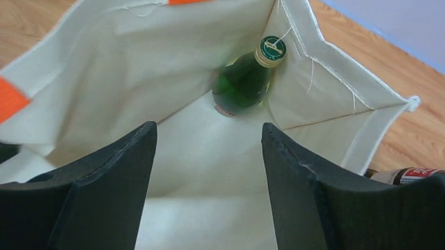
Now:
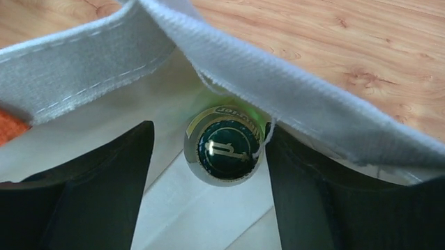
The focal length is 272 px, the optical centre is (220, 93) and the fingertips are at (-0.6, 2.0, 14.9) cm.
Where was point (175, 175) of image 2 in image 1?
[196, 108]
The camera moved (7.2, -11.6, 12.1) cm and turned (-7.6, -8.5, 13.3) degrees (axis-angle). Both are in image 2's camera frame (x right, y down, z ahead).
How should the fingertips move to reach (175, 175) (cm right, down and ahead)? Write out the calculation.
Match in image 1: (196, 108)
Lens distortion: small
Without the rotation = (196, 108) rotated by (7.6, 8.5, -13.3) degrees = (236, 73)
Parallax in y = 73 - 175 = -102 px
Pixels from centre = 73 - 93 = -20 px
Depth = (focal length * move down - pixels from centre * move ahead) / parallax = (272 * (-11.6) - (-20) * 12.1) / (-102) = (-3155.2 - (-242)) / (-102) = -2913.2 / (-102) = 28.6 cm
Right of the camera = (x - centre x) * depth / focal length = (175 - 220) * 28.6 / 272 = -4.7 cm
Down from the camera = (y - centre y) * depth / focal length = (175 - 93) * 28.6 / 272 = 8.6 cm
From the fingertips = (right, down, depth) - fingertips = (-4.7, 8.6, 28.6) - (-0.6, 2.0, 14.9) = (-4.1, 6.6, 13.7) cm
Would closing now pinch that exact spot? no
